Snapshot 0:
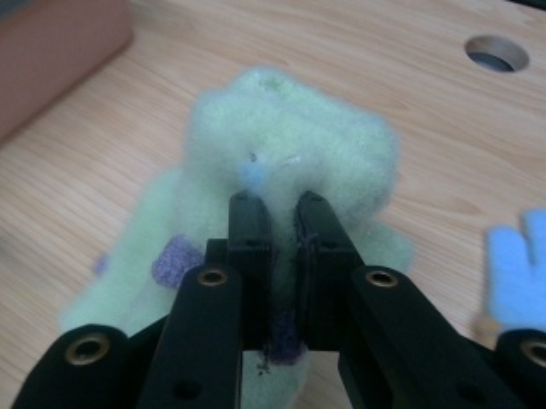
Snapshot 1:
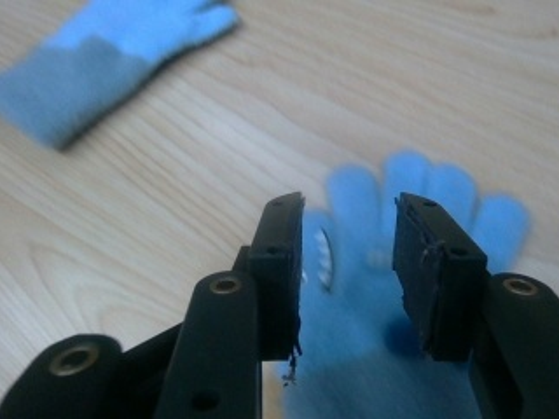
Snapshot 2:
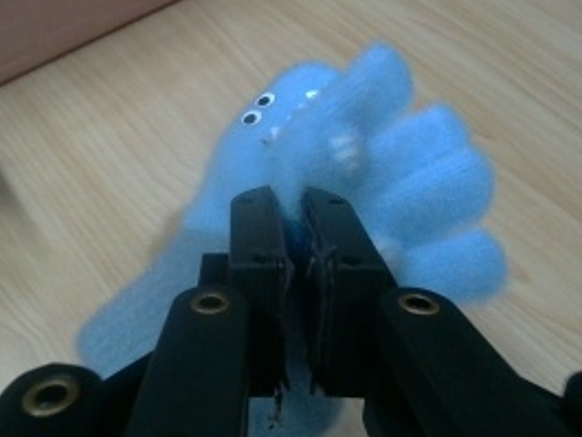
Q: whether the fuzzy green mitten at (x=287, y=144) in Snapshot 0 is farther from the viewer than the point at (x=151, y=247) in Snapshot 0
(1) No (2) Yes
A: (1) No
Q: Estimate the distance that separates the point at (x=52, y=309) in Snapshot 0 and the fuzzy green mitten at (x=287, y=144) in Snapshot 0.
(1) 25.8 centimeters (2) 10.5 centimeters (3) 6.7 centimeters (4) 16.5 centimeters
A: (4) 16.5 centimeters
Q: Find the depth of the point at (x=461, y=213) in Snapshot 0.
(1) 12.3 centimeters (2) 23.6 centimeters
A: (2) 23.6 centimeters
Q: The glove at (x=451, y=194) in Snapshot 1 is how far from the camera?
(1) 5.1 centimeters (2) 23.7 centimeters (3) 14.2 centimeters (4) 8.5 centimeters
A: (3) 14.2 centimeters
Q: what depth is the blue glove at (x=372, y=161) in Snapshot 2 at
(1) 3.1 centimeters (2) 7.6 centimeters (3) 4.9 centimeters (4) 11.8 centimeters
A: (4) 11.8 centimeters
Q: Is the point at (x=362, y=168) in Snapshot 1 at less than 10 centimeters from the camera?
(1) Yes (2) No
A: (2) No
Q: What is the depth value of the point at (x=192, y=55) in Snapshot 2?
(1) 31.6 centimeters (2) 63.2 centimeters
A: (1) 31.6 centimeters
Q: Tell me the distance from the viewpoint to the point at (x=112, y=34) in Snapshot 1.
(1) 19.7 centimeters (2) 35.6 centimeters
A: (1) 19.7 centimeters
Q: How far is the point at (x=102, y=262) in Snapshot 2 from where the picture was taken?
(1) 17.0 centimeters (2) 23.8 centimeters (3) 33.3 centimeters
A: (2) 23.8 centimeters
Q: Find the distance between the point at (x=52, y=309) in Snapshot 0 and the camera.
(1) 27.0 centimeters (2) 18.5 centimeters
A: (2) 18.5 centimeters
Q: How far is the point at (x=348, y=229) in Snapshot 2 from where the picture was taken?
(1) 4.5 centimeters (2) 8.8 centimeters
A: (2) 8.8 centimeters
